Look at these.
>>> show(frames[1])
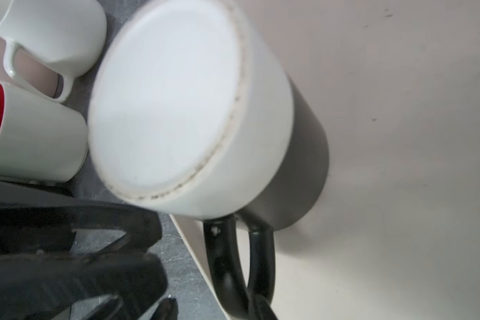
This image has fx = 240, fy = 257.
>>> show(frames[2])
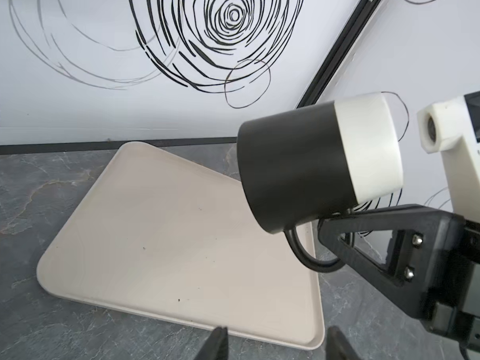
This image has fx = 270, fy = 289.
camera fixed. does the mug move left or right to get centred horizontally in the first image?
right

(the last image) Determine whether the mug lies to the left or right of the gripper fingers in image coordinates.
right

